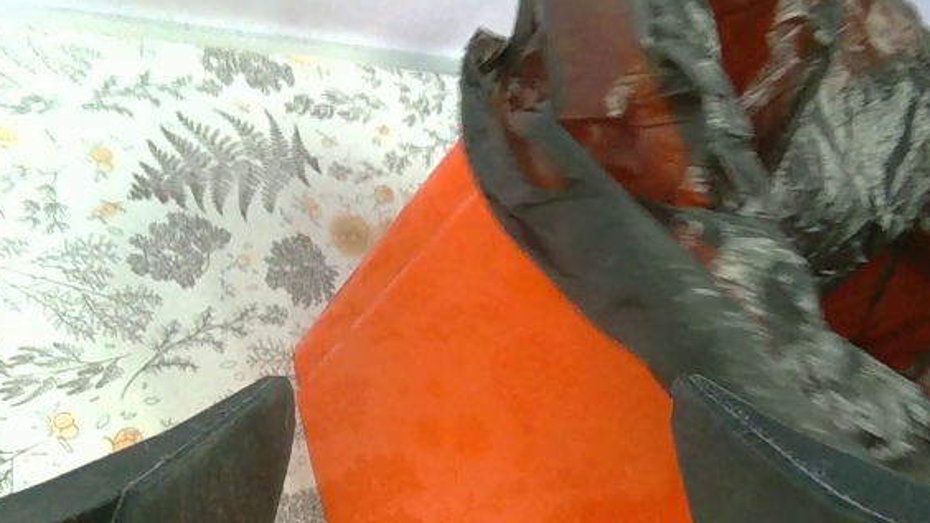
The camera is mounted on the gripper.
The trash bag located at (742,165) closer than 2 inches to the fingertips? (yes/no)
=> No
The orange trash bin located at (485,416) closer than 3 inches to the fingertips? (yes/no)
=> No
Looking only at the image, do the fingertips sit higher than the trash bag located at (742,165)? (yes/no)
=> No
